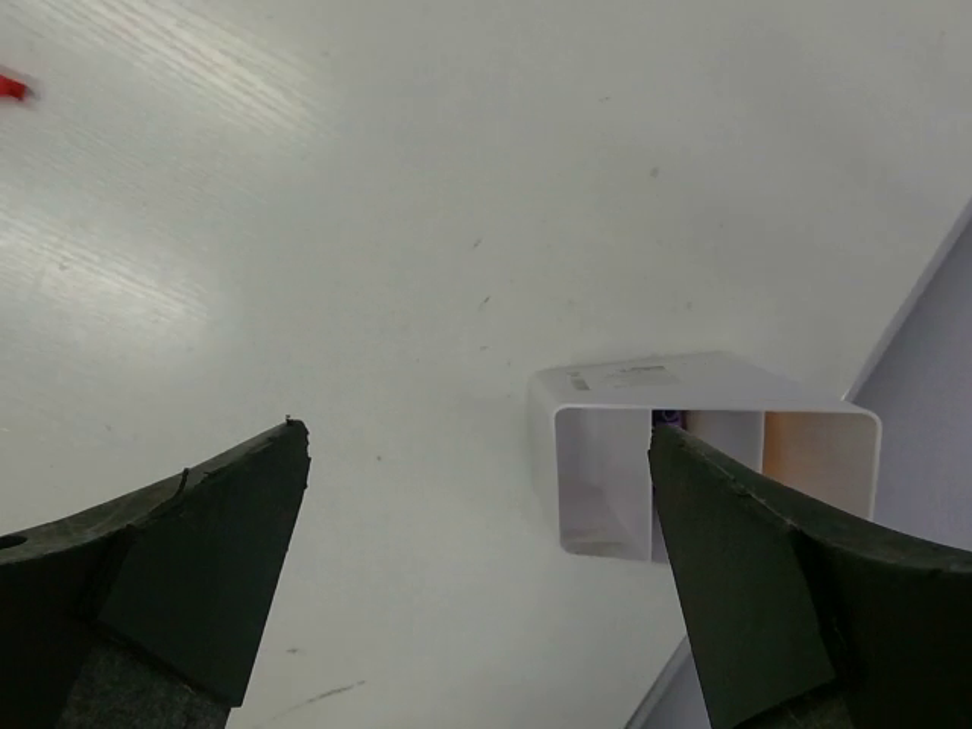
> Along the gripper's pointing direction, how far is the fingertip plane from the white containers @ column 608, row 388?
Roughly 0.128 m.
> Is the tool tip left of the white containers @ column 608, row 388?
Yes
